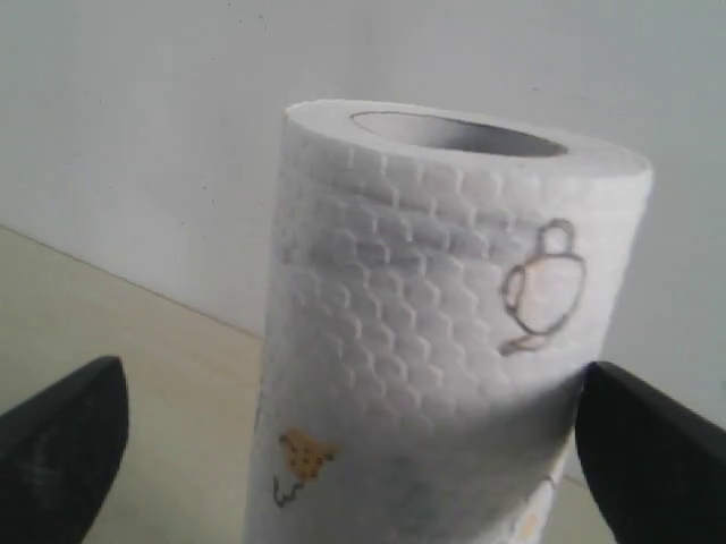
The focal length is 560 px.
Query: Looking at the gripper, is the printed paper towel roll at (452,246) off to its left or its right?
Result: Right
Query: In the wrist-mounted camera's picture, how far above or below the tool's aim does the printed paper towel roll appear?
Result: Up 0.04 meters
